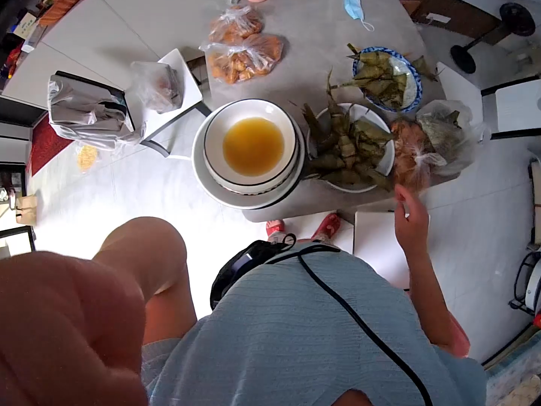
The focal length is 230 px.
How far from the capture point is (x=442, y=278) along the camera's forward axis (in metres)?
1.343

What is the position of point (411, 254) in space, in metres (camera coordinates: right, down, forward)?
(0.263, 0.093, 0.370)

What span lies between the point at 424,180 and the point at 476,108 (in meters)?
1.202

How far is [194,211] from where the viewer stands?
1464 millimetres

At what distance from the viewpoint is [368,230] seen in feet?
3.129

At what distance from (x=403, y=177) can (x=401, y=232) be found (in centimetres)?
24.7

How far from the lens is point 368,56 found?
543mm

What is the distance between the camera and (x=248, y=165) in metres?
0.499

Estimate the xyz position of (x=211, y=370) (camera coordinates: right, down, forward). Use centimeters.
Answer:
(-5.7, 14.6, 16.2)

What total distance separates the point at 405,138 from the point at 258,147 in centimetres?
40.9

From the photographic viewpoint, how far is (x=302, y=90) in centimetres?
61.0

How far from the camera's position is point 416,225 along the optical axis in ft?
1.188

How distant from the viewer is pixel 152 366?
0.484 ft

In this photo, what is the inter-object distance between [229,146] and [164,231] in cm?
30.7

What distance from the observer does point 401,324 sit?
0.727 feet

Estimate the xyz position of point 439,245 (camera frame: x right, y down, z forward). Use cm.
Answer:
(122.8, 29.6, 135.2)
